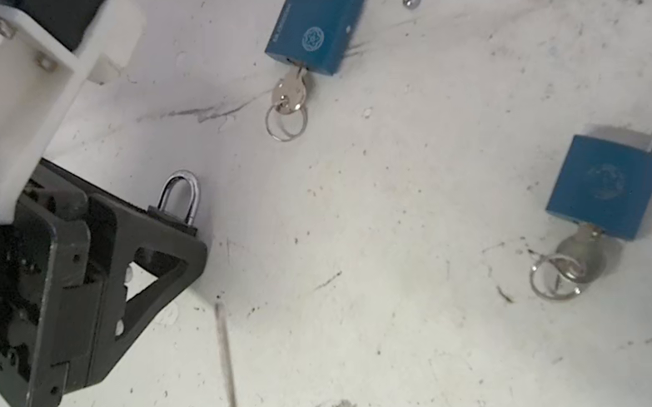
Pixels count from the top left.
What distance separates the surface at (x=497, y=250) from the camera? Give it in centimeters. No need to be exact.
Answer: Relative to the camera, the surface at (x=497, y=250) sits at a depth of 20 cm.
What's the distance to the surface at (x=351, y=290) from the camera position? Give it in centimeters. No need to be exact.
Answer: The depth of the surface at (x=351, y=290) is 23 cm.
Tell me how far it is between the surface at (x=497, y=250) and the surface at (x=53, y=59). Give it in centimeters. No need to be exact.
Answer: Measured in 3D, the distance from the surface at (x=497, y=250) to the surface at (x=53, y=59) is 16 cm.
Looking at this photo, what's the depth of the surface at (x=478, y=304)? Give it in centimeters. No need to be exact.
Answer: The range from the camera to the surface at (x=478, y=304) is 20 cm.
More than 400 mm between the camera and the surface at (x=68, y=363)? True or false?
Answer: false
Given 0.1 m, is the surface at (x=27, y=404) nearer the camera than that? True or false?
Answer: false
